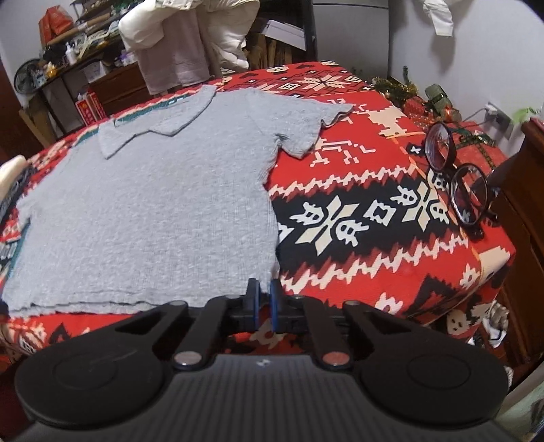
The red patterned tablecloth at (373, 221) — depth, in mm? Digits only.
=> 198
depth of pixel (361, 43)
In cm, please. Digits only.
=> 120.6
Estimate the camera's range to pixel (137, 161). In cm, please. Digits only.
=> 32.1
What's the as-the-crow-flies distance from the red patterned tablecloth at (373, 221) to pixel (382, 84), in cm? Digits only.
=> 147.7
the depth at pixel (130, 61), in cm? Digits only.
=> 131.3
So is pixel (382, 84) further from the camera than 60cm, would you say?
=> Yes.
